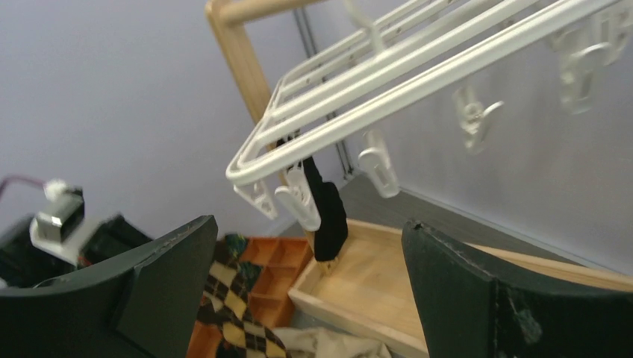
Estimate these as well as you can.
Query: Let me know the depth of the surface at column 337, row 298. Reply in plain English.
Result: Maybe 679mm.
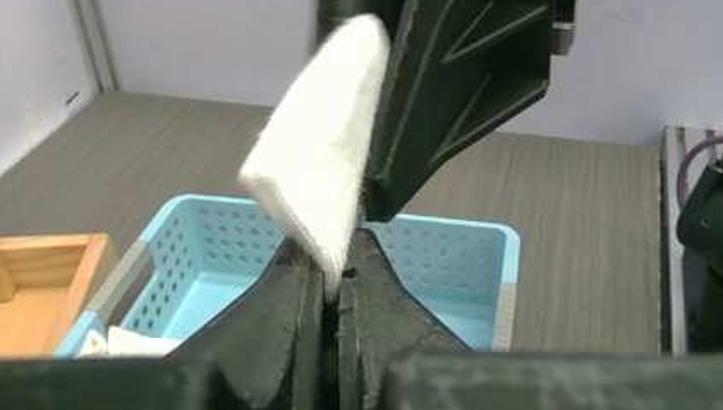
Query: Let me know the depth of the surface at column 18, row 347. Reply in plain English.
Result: Maybe 616mm.
